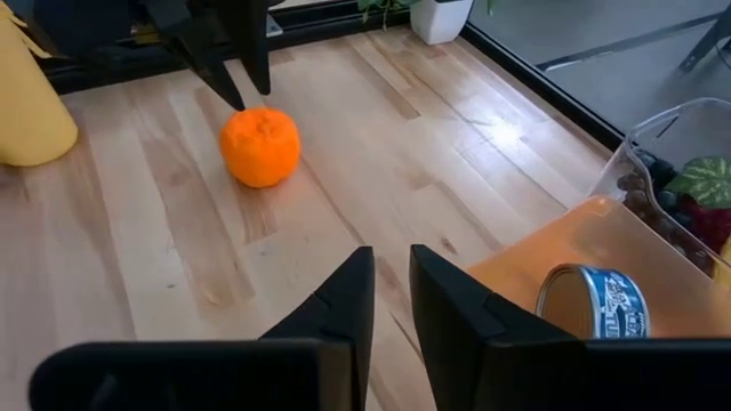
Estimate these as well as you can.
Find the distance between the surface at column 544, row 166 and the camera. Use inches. ~16.9 inches
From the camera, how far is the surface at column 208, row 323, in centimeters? ~27.9 centimeters
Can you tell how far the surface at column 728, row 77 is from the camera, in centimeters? ~240.9 centimeters
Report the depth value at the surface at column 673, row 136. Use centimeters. ~36.4 centimeters
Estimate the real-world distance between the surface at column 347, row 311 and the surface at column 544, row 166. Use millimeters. ~424 millimeters
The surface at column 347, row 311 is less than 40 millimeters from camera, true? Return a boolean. false
